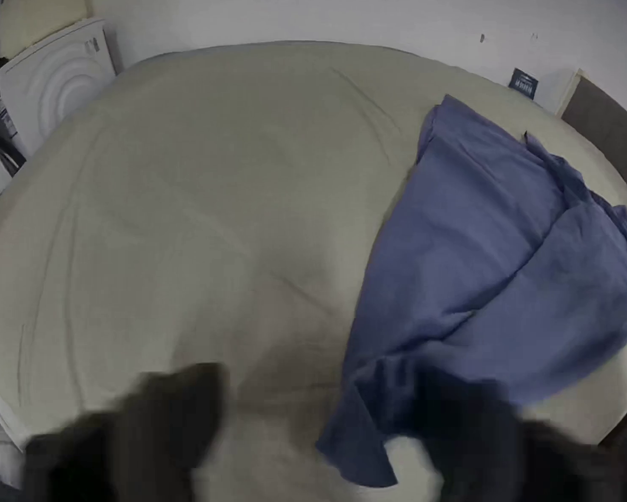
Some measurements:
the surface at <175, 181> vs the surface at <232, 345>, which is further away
the surface at <175, 181>
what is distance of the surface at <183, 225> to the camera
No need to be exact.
162 millimeters
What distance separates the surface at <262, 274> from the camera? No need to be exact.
144 millimeters
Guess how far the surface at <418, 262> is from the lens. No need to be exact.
165 millimeters
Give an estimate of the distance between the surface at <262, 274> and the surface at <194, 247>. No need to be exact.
54 millimeters
